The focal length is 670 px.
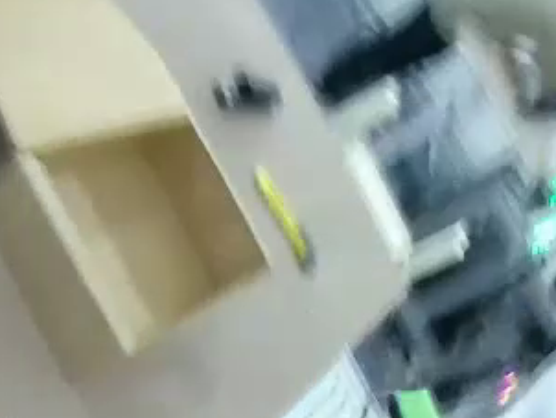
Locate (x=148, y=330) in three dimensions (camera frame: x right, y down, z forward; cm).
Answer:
(-12.6, 11.9, 63.9)

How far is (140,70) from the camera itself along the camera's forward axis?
67.0 cm

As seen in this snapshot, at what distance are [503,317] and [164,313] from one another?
88.26 inches

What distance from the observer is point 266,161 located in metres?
0.94

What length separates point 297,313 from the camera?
0.85m

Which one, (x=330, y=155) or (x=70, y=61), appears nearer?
(x=70, y=61)

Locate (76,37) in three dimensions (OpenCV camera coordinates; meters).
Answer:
(-0.196, -0.171, 0.624)

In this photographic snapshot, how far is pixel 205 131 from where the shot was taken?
0.86 metres

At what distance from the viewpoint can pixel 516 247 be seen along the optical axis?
92.84 inches

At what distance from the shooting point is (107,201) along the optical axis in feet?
2.20

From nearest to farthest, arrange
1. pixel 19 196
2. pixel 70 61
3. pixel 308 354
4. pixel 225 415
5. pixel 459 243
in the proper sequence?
pixel 19 196 < pixel 70 61 < pixel 225 415 < pixel 308 354 < pixel 459 243

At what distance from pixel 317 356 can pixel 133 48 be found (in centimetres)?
44.1

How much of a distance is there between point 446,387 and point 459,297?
503 millimetres

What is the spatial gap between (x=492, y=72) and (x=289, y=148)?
5.405 feet

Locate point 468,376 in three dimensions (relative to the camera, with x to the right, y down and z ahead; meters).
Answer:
(0.834, 0.710, 2.749)

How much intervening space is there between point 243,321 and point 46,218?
31.9cm

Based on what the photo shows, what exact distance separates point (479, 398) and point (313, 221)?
2.06 metres

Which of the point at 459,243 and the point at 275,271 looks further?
the point at 459,243

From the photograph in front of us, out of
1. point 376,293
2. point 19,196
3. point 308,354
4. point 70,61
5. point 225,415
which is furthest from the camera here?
point 376,293

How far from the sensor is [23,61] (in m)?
0.55

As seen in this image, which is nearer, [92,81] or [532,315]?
[92,81]

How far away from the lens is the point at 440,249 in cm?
151.8

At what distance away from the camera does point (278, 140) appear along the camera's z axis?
0.99 m
